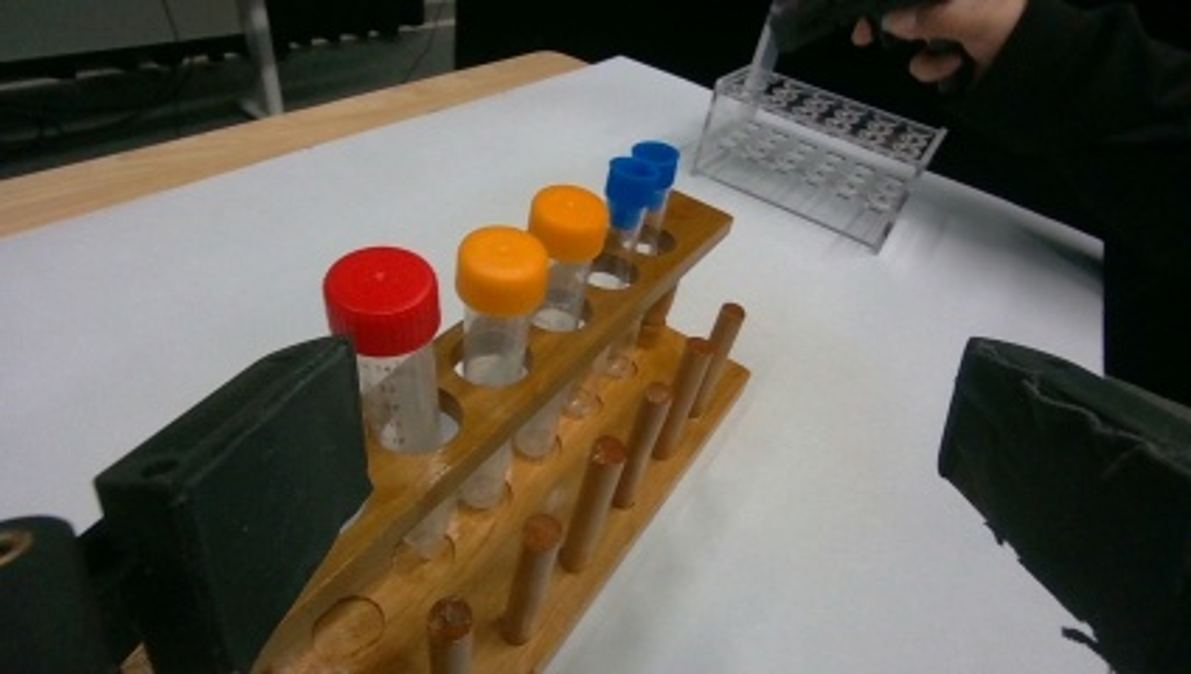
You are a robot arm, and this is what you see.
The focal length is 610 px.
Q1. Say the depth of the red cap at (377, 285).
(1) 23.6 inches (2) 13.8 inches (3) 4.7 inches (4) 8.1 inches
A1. (3)

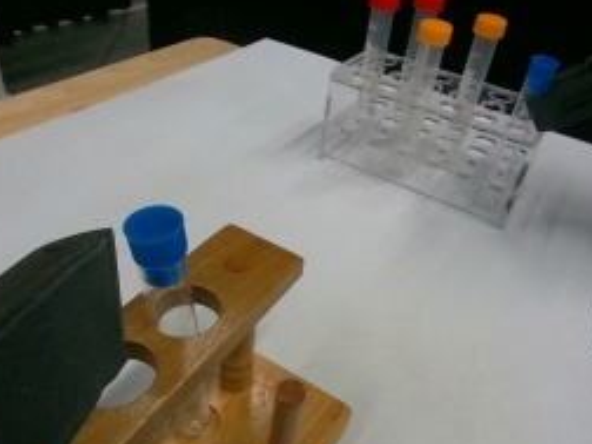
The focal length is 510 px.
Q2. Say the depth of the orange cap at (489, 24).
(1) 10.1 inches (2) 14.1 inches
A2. (2)

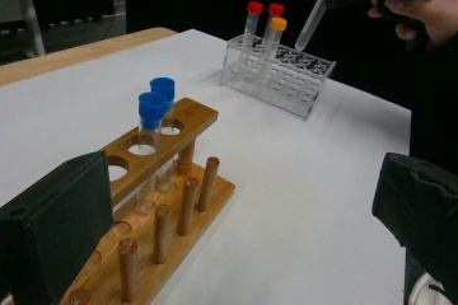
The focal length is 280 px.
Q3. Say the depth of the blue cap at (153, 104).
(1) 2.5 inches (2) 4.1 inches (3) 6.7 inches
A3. (3)

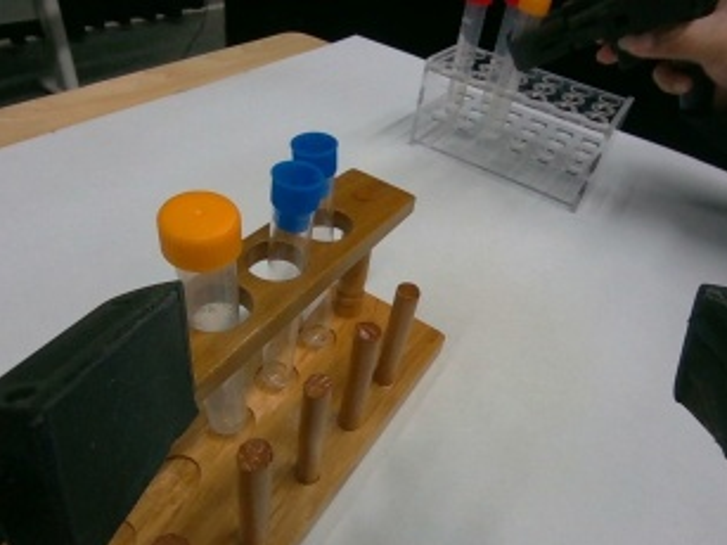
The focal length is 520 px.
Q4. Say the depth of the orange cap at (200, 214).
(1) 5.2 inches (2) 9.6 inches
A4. (1)

